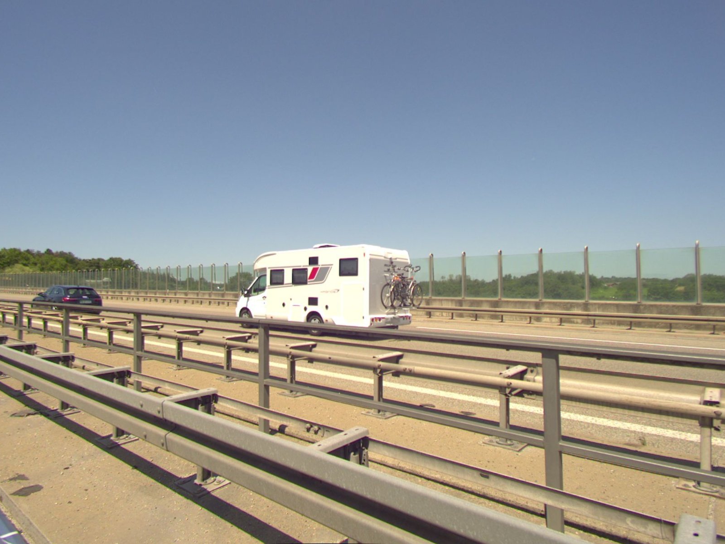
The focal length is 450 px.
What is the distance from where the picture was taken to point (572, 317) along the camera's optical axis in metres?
20.5

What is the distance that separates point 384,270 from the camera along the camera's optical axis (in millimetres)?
12779

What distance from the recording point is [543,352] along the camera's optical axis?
1147cm

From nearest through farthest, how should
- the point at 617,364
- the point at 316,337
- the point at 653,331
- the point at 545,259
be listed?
the point at 617,364
the point at 316,337
the point at 653,331
the point at 545,259

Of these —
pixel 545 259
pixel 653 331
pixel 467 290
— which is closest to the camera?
pixel 467 290

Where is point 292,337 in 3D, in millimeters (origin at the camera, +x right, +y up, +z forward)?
(-2252, -2001, 14227)

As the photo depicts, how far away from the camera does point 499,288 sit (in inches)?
494

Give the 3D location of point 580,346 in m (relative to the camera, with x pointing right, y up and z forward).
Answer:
(6.19, -2.06, 13.39)

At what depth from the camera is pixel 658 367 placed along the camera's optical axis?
31.1 ft

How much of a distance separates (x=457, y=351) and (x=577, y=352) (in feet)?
9.98

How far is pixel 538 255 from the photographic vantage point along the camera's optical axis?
74.8 feet

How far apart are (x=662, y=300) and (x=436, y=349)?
13.3 metres

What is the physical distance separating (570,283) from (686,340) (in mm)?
5721

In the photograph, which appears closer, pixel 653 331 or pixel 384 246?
pixel 384 246

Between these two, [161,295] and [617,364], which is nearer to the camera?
[617,364]

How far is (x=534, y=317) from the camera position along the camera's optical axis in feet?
70.6

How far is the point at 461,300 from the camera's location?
12210 millimetres

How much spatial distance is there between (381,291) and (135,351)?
650 centimetres

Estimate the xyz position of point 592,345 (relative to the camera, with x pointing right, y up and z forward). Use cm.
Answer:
(654, -205, 1342)

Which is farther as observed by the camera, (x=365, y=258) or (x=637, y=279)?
(x=637, y=279)

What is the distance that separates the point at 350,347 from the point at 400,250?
2.90 m

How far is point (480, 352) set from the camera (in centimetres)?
1133

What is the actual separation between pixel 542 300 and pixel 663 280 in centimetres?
481
